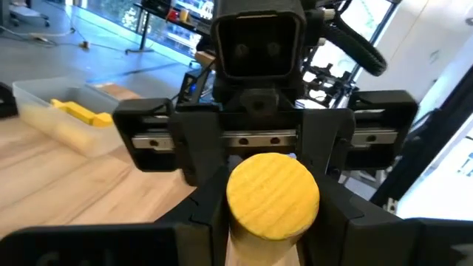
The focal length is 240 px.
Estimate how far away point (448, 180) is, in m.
0.451
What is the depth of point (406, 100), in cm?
13.2
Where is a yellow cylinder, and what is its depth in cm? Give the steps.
Location: (273, 195)
Endpoints: (229, 209), (318, 210)
Span in the image = √((318 - 229)² + (210 - 209)²) = 89 px
Real span ≈ 2.8 cm
Distance = focal length · real span / span in the image = 240 · 2.8 / 89 = 7.6 cm
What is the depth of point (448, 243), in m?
0.035
